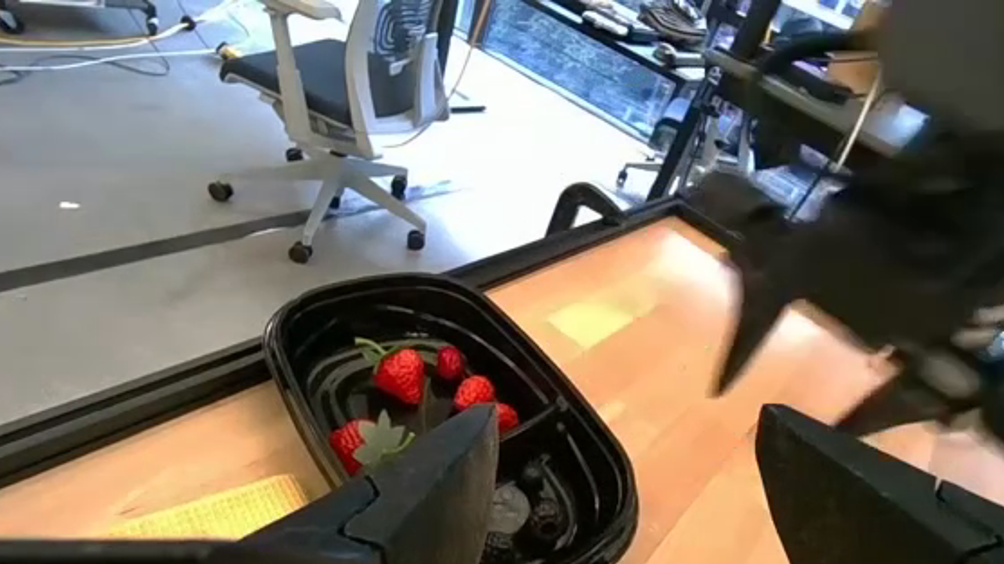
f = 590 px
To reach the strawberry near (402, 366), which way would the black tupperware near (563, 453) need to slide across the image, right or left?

Left.

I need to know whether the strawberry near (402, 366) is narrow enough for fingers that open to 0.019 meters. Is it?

No.

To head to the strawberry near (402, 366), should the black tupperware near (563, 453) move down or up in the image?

Up.

